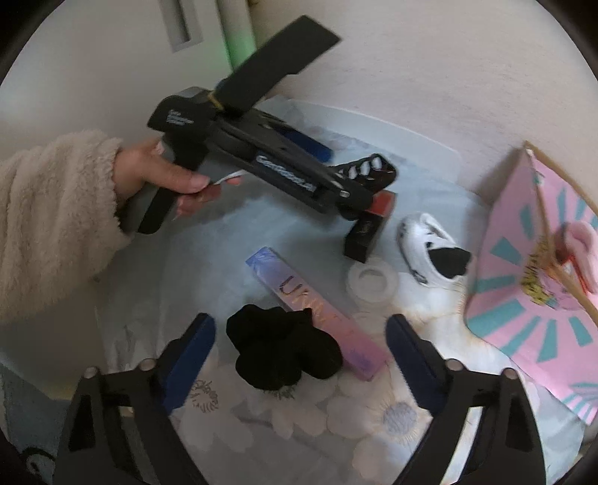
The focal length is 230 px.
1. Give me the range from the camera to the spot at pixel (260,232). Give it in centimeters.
Depth: 20 centimeters.
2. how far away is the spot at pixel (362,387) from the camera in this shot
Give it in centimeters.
Roughly 13 centimeters from the viewpoint.
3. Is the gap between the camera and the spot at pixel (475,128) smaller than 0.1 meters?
No.
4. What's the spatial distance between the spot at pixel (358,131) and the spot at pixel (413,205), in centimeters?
About 13 centimeters apart.
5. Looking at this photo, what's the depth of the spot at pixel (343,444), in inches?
Around 4 inches.
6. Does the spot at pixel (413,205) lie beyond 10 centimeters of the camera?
Yes.
